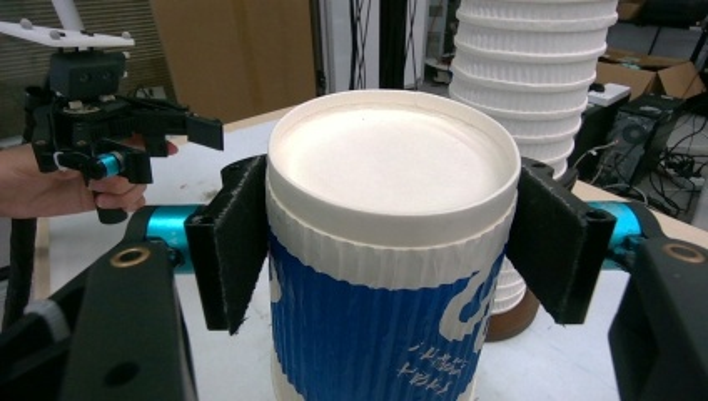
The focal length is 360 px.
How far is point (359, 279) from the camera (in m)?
0.07
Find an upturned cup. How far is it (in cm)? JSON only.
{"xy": [388, 276], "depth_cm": 7.1}
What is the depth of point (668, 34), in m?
2.38
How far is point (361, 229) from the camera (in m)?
0.07
